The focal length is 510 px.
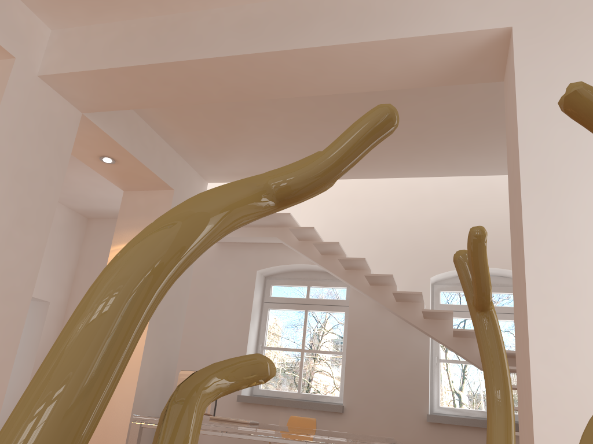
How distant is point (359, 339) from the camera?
6313mm

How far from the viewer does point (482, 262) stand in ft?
0.83

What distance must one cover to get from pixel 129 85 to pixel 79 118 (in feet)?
2.27

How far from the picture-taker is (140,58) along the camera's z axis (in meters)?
3.45

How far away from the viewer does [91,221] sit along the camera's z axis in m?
8.08

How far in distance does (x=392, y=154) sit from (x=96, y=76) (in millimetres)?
2815

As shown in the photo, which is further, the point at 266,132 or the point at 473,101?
the point at 266,132

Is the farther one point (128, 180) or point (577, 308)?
point (128, 180)

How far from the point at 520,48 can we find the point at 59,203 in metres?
6.72

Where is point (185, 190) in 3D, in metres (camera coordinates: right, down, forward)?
(-1.24, -0.35, 5.71)

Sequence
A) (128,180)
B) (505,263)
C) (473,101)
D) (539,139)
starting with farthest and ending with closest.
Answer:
(505,263) → (128,180) → (473,101) → (539,139)

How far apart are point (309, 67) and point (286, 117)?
1366mm

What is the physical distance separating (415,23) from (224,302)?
4.90 metres

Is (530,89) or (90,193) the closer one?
(530,89)

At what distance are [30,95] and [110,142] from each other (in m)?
0.99

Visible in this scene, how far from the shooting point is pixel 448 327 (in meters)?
5.44

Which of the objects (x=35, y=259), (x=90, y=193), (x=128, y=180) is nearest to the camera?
(x=35, y=259)

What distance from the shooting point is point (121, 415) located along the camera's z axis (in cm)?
476

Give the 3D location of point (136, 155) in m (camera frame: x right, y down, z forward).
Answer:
(-1.51, -0.62, 4.83)

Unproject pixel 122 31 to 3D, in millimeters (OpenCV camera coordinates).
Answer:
(-1217, -1334, 3591)

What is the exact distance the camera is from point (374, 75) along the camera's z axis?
3285 millimetres

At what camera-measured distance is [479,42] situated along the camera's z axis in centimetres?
291

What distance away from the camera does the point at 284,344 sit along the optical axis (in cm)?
870
